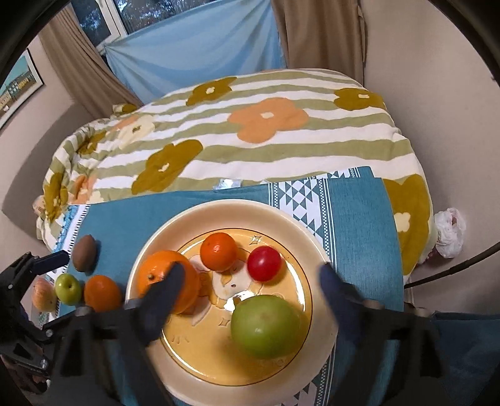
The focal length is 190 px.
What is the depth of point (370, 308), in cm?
6.3
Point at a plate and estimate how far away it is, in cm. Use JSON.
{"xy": [197, 360], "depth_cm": 13.9}
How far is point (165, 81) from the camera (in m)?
1.103
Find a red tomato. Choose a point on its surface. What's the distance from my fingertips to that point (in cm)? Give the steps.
Where the fingertips would meet: pixel (252, 266), depth: about 12.9 cm
Red tomato: pixel (264, 259), depth: about 15.3 cm
Ahead = object depth - fingertip depth = 15.3 - 12.9 = 2.4 cm
Right of the fingertips: about 1.0 cm
Down from the fingertips: about 0.1 cm
Distance = sqrt(ahead^2 + right^2 + down^2) = sqrt(2.4^2 + 1.0^2 + 0.1^2) = 2.6 cm
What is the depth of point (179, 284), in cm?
9.7
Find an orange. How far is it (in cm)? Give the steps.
Location: (219, 248)
Edge pixels: (208, 268), (229, 235)
Apparent span = sqrt((229 - 208)^2 + (268 - 235)^2) = 39 px
Real span: about 3.6 cm
Depth = focal length * real span / apparent span = 190 * 3.6 / 39 = 17.5 cm
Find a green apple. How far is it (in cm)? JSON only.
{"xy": [264, 322], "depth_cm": 11.0}
